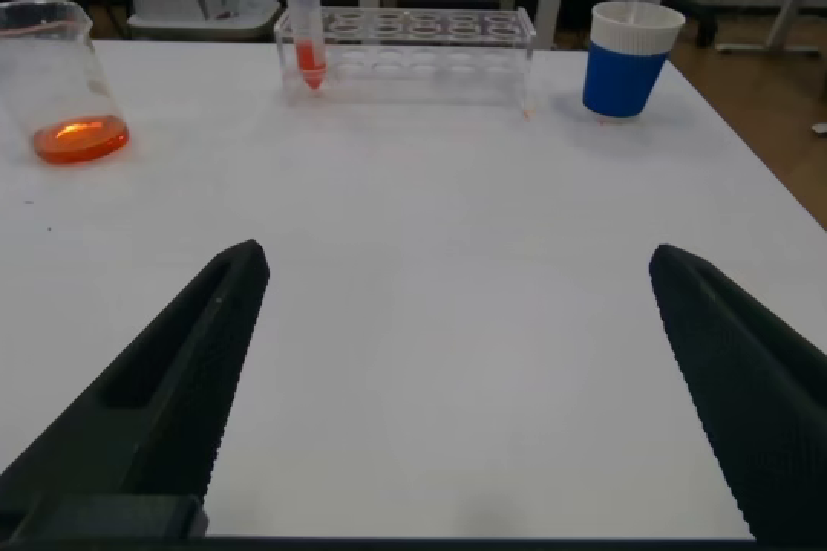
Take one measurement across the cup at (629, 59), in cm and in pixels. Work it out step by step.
Actual size ≈ 6.4 cm
Endpoints: (589, 55), (662, 64)
Size in the image = √((662 - 589)² + (64 - 55)²) = 74 px
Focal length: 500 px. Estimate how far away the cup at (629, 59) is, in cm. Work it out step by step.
Depth = focal length × actual size / size in the image = 500 × 6.4 / 74 = 43.2 cm
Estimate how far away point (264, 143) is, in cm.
44.8
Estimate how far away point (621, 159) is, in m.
0.437
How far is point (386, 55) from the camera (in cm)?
49.8
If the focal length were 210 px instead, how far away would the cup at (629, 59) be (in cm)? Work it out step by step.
Depth = focal length × actual size / size in the image = 210 × 6.4 / 74 = 18.2 cm
